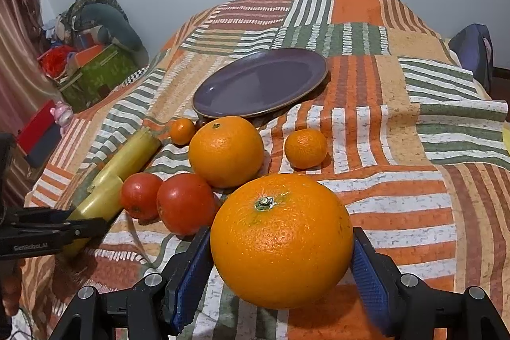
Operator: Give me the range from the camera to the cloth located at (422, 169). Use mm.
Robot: 173 mm
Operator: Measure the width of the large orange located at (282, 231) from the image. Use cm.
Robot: 6.0 cm
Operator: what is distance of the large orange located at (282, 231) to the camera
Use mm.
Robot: 90 mm
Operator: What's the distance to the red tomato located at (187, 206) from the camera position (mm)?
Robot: 168 mm
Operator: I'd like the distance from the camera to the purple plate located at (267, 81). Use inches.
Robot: 12.9 in
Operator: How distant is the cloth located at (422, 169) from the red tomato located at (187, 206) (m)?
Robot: 0.181 m
